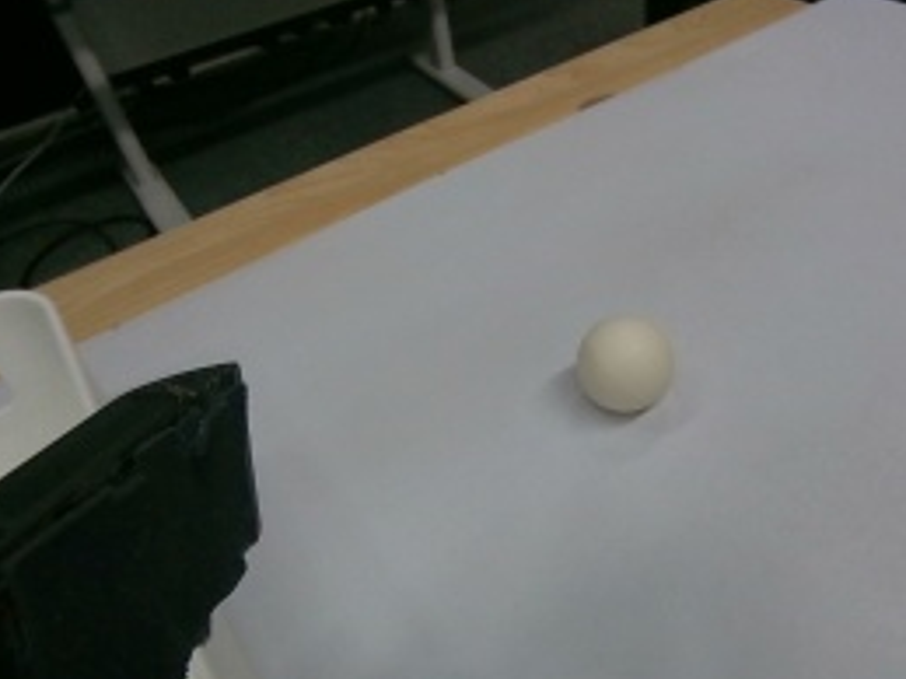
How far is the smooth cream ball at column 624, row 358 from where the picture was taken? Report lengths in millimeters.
Around 301 millimeters
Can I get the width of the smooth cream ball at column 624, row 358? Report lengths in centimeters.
Around 3.8 centimeters
